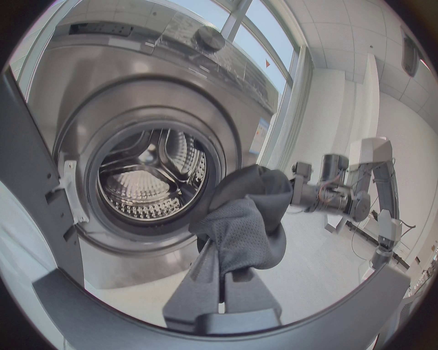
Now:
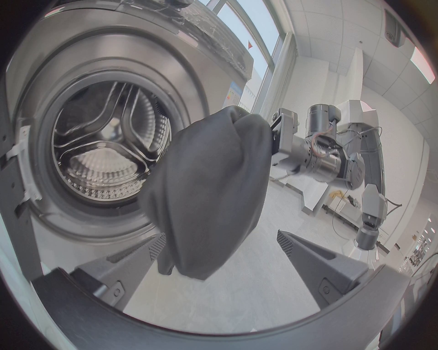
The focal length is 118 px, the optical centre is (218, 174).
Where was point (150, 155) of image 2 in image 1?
[182, 177]
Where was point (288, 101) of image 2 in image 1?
[308, 115]
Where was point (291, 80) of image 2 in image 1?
[310, 93]
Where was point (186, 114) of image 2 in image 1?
[222, 151]
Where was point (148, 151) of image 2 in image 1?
[180, 173]
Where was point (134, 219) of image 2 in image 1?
[171, 238]
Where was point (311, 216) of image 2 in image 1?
[333, 234]
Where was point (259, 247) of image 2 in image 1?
[279, 265]
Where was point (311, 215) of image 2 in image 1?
[334, 232]
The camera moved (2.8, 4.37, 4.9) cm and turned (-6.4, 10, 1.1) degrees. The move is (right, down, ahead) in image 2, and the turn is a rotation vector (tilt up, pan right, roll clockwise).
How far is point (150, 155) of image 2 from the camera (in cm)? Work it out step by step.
In image 1: (182, 177)
Lens distortion: too large to triangulate
Depth ≈ 51.5 cm
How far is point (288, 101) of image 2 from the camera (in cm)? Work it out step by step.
In image 1: (308, 115)
Lens distortion: too large to triangulate
Depth ≈ 175.0 cm
